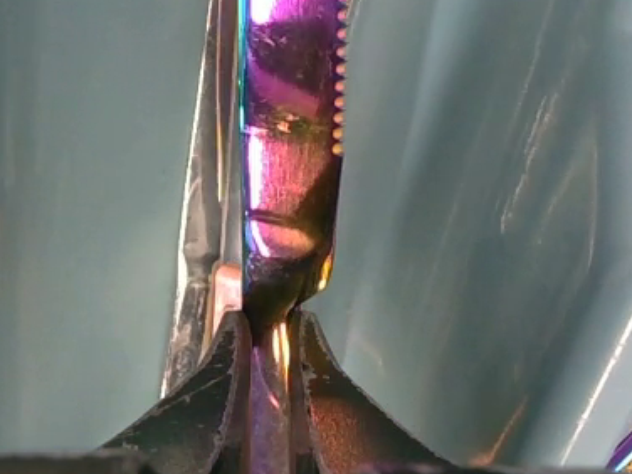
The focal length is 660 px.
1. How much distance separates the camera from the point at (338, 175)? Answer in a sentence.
In camera coordinates, the point at (338, 175) has a depth of 0.127 meters.
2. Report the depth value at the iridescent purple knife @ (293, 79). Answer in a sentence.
Measured from the camera, the iridescent purple knife @ (293, 79) is 0.119 meters away.
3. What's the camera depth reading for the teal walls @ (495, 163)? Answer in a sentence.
The camera is separated from the teal walls @ (495, 163) by 0.146 meters.
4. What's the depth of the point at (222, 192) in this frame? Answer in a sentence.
The camera is separated from the point at (222, 192) by 0.155 meters.
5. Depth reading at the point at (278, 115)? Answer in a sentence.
The point at (278, 115) lies at roughly 0.120 meters from the camera.
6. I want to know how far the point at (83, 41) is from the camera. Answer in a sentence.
Seen from the camera, the point at (83, 41) lies at a depth of 0.137 meters.
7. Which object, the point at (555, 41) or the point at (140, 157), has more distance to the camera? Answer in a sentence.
As for the point at (555, 41) and the point at (140, 157), the farther away is the point at (140, 157).
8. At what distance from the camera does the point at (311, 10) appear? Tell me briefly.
The point at (311, 10) sits 0.116 meters from the camera.
